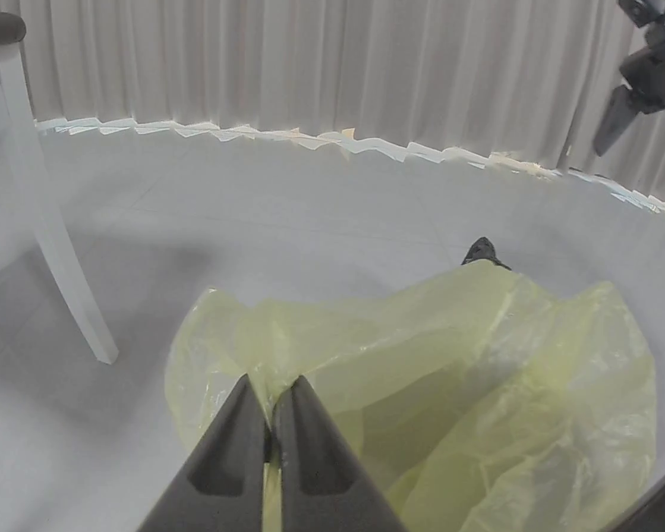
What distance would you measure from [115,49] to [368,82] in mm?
1125

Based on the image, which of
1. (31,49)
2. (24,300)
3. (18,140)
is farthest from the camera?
(31,49)

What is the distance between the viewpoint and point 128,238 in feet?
1.892

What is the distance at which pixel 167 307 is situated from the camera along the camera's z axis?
0.472 meters

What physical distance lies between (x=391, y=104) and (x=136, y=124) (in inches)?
46.25

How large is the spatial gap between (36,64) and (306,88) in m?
1.372

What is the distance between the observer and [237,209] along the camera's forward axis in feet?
2.418

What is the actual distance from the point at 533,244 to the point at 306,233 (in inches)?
25.84

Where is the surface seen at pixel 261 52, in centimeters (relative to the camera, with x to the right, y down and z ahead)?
(-24.8, -82.9, 99.6)

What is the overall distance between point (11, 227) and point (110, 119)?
90.2 cm

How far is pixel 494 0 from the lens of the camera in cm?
88.1

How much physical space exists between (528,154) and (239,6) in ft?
4.514

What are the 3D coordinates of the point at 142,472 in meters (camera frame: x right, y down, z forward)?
(-0.202, 0.252, 0.284)

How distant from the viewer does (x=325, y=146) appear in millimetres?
1195

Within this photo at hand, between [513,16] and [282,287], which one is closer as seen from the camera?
[282,287]

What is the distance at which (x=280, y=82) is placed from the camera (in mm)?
1071

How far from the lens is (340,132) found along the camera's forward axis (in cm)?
126.4

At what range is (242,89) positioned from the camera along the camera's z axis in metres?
1.097

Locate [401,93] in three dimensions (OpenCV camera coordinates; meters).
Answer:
(0.303, -0.675, 1.129)

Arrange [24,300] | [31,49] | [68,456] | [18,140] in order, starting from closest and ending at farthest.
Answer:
[18,140] < [68,456] < [24,300] < [31,49]

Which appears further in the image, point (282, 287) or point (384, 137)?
point (384, 137)

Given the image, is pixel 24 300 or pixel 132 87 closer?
pixel 24 300

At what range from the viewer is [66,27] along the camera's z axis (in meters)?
0.778
